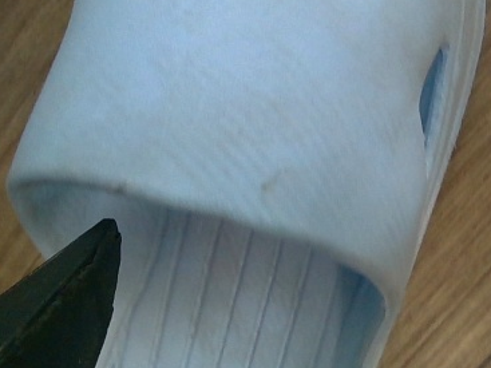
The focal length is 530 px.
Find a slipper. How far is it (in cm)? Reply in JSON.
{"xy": [257, 60], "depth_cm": 9.4}
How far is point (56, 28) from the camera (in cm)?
15.1
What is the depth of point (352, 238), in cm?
9.6
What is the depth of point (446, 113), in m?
0.131
